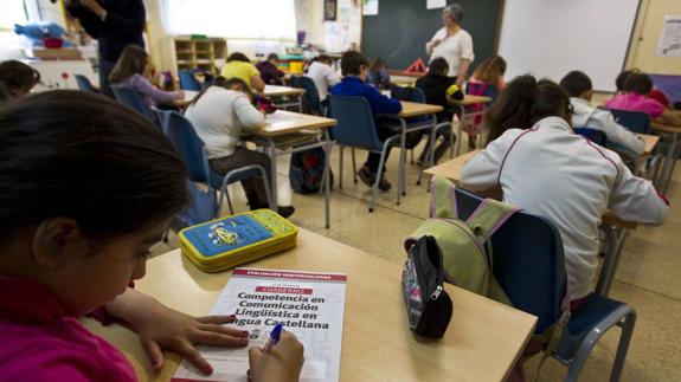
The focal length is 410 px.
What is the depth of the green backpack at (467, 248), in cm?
93.9
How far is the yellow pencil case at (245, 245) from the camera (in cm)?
89.6
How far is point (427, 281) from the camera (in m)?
0.669
